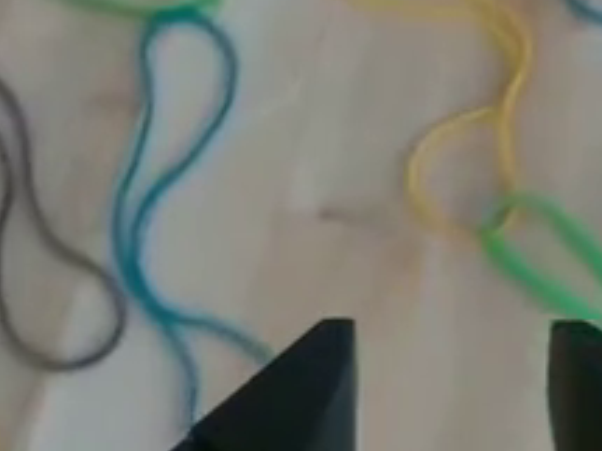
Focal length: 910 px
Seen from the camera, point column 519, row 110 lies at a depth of 11.3 in.
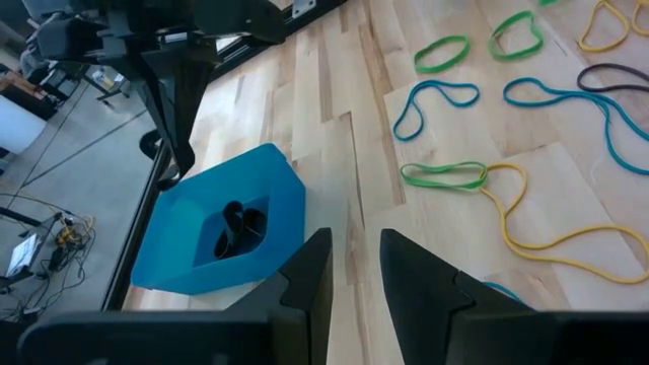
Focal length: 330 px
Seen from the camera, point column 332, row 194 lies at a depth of 13.9 in.
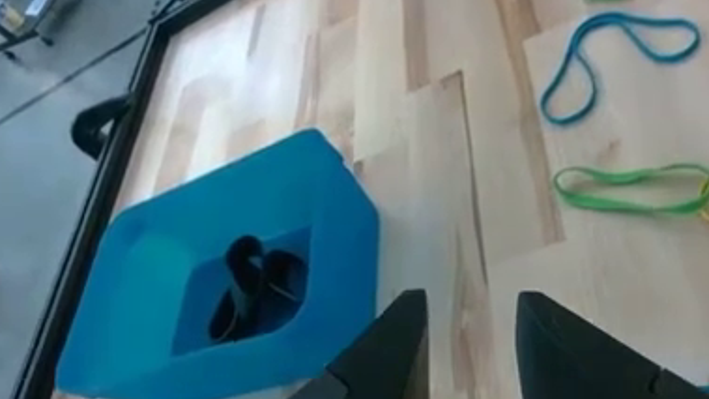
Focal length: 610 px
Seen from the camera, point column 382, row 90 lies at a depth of 17.5 in.
